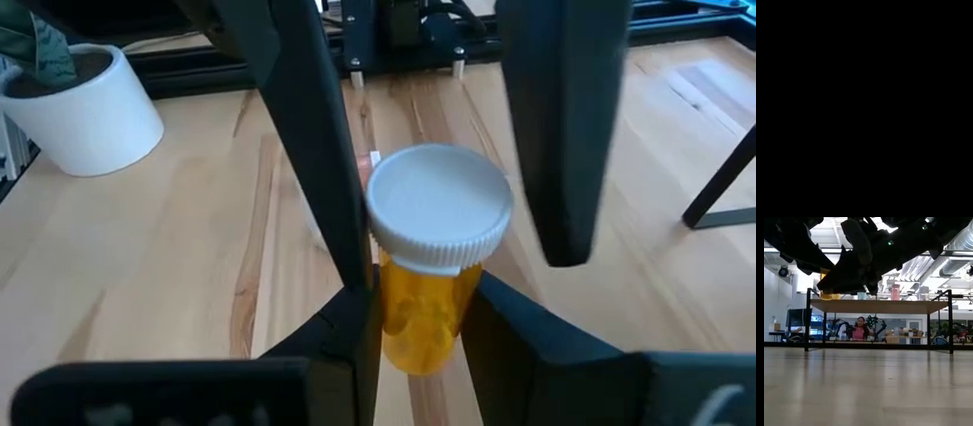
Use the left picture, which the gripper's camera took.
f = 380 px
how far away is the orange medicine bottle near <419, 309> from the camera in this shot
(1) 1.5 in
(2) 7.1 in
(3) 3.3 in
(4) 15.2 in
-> (3)
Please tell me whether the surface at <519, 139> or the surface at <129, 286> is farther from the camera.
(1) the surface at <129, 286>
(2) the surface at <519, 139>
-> (1)
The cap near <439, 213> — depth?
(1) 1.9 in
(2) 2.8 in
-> (2)
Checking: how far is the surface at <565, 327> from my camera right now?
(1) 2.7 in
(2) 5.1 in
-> (1)
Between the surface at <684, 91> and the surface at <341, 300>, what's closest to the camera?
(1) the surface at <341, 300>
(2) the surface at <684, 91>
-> (1)
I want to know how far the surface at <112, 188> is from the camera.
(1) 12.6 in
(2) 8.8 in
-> (1)
